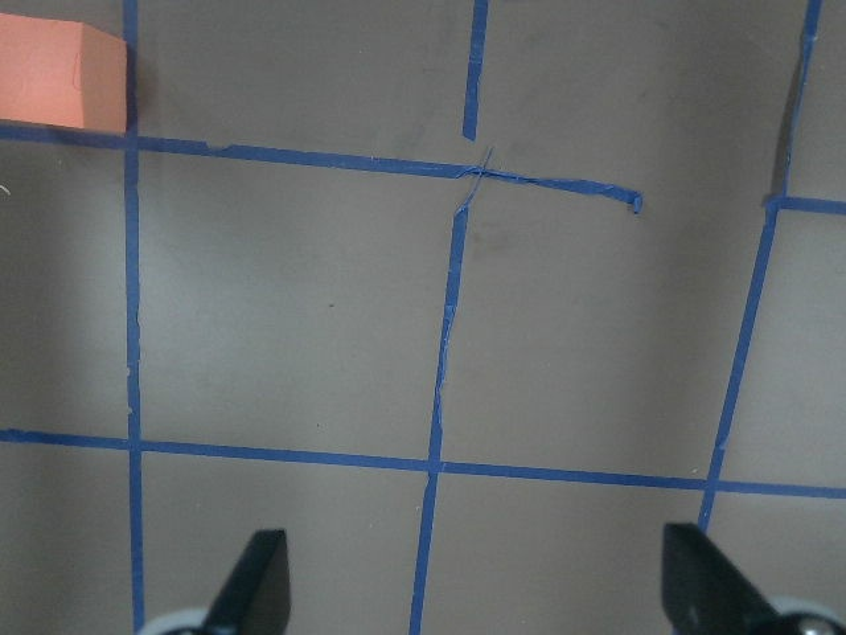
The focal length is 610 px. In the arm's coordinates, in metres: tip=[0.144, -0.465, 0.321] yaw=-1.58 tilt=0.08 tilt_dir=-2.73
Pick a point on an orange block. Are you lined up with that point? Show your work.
Orange block: pixel (62, 69)
Spot straight below the gripper: (430, 321)
Error right in the picture ~ -0.226 m
Error up in the picture ~ 0.178 m
Picture right, in the arm's axes = (cos(yaw), sin(yaw)) = (cos(-1.58), sin(-1.58)) = (-0.009, -1.000)
Picture up, in the arm's axes = (-sin(yaw), cos(yaw)) = (1.000, -0.009)
Move = error right * picture right + error up * picture up = -0.226 * (-0.009, -1.000) + 0.178 * (1.000, -0.009) = (0.180, 0.224) m
New position = tip + move = (0.144, -0.465) + (0.180, 0.224) = (0.324, -0.241) m
Distance to move = sqrt(0.180**2 + 0.224**2) = 0.287 m
Lined up (within 0.02 m)? 0.287 >= 0.02, so no
